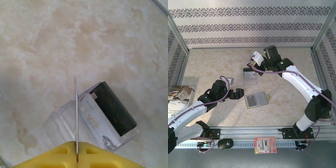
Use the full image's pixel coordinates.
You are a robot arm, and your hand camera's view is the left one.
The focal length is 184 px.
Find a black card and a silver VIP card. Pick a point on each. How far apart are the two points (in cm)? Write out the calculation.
Black card: at (114, 109), depth ≈ 29.0 cm
Silver VIP card: at (96, 125), depth ≈ 29.2 cm
Gap across the image ≈ 3.9 cm
Depth gap = 29.2 − 29.0 = 0.2 cm
Distance = √(gap across the image² + depth gap²) = √(3.9² + 0.2²) = 3.9 cm
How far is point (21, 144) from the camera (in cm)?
31.6
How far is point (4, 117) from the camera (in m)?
0.332
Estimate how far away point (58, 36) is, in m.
0.415
